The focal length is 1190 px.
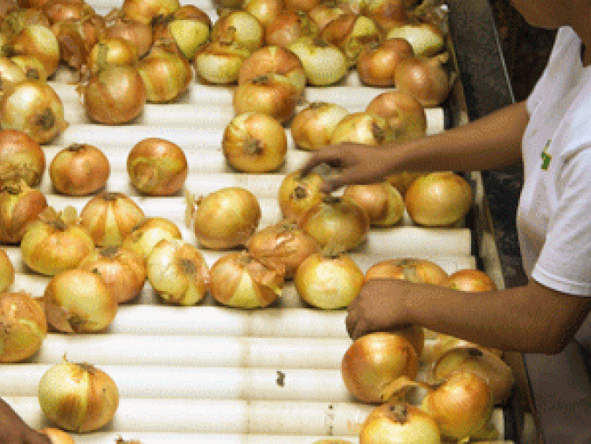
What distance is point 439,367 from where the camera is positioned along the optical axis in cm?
213

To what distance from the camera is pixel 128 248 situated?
2310 millimetres

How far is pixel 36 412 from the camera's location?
203 cm

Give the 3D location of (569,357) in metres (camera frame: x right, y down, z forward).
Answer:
(0.46, 0.23, 2.11)

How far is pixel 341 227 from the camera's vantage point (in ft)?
7.83

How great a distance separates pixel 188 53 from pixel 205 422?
1131 mm

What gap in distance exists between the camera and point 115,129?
2.66 m

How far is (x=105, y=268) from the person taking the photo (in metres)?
2.22

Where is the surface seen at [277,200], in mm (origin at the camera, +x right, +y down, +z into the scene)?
(-39, -45, 2537)

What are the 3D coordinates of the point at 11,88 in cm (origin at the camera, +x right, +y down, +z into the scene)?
(-62, -29, 257)

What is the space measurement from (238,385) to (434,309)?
1.30 feet

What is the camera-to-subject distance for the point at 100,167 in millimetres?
2463

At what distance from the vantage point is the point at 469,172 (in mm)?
2485

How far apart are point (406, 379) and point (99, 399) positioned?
1.72ft

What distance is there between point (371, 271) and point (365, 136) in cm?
36

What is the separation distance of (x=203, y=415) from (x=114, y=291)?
30 cm

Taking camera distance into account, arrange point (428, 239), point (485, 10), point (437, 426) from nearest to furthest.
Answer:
point (437, 426) → point (428, 239) → point (485, 10)

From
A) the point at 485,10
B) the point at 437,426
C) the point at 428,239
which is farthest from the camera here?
the point at 485,10

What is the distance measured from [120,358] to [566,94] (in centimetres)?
90

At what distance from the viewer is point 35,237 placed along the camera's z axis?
2.25 meters

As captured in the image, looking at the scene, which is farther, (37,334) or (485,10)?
(485,10)

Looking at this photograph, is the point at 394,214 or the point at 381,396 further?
the point at 394,214

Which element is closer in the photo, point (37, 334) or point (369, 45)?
point (37, 334)
